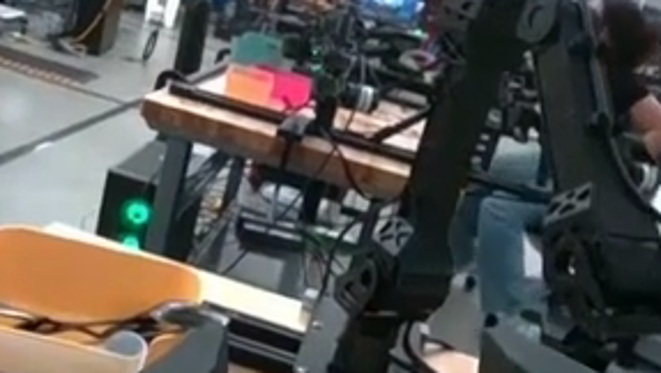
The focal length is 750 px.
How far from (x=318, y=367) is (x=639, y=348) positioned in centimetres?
33.8

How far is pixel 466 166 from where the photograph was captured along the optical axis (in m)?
0.670

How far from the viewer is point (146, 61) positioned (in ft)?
19.909

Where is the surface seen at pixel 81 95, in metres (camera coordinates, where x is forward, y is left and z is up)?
(4.913, 1.653, 0.599)

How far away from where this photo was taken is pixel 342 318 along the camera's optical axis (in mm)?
828

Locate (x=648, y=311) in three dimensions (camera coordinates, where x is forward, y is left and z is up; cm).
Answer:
(48.8, -20.6, -8.2)

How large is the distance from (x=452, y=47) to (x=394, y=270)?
20.1cm

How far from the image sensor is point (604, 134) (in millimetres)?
528

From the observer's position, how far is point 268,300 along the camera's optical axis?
0.864m

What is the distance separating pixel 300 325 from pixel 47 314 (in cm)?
27.2

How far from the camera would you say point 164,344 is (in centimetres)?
60.0

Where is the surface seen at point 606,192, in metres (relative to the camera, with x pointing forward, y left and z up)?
(0.512, -0.186, -0.005)

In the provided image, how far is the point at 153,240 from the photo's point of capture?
6.571 feet

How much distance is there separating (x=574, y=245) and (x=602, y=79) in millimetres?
125

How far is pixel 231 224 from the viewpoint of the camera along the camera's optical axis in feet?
9.260

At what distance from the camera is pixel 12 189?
3161 millimetres

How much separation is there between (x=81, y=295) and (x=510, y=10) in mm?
456
